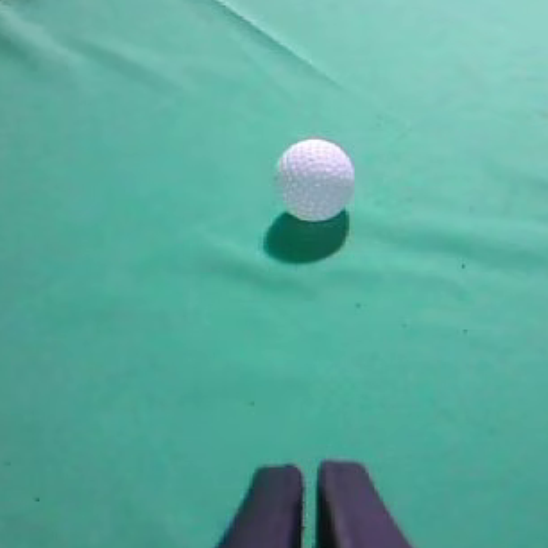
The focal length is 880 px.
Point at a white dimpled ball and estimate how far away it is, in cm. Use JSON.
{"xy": [316, 169], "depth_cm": 41.1}
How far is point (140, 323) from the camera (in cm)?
40.1
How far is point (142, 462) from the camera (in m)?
0.344
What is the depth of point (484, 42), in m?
0.545
